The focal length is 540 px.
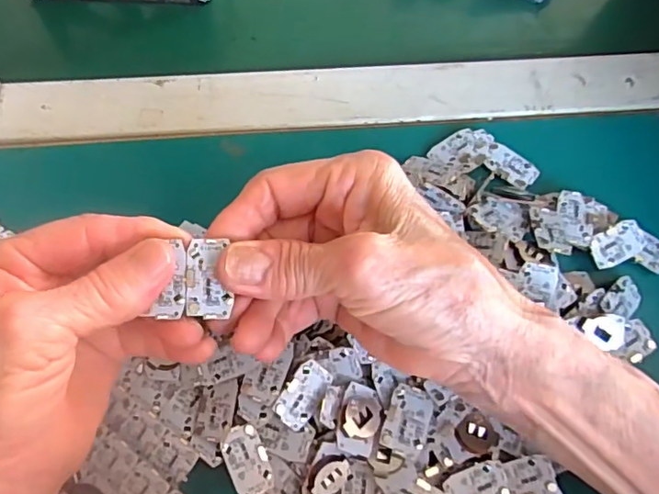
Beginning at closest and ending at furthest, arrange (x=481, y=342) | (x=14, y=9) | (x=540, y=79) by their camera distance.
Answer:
1. (x=481, y=342)
2. (x=540, y=79)
3. (x=14, y=9)

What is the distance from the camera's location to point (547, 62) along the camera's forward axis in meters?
0.359

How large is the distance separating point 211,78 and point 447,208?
0.158 metres

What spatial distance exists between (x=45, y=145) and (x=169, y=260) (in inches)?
6.39

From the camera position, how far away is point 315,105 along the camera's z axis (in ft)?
1.064

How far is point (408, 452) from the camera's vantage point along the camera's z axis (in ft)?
0.793

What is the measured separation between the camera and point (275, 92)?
0.323 m

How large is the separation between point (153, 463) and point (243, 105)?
200mm

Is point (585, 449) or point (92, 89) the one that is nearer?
point (585, 449)

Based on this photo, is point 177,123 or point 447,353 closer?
point 447,353

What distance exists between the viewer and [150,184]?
316 mm

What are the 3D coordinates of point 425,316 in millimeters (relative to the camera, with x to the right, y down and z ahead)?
(30, 22, 186)

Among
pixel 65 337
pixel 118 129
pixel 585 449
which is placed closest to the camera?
pixel 65 337

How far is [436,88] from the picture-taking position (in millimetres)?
339

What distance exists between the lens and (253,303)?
20.7cm

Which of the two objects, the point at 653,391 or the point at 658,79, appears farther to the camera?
the point at 658,79

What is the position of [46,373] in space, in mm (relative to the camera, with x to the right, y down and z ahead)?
(-93, 41, 167)

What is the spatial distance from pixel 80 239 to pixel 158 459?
106 millimetres

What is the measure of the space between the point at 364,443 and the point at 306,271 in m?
0.096

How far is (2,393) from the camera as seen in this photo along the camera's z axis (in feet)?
0.525

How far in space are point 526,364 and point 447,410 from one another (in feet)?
0.221

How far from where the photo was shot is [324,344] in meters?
0.257

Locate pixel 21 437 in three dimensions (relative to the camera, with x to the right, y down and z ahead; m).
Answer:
(-0.100, 0.062, 0.166)
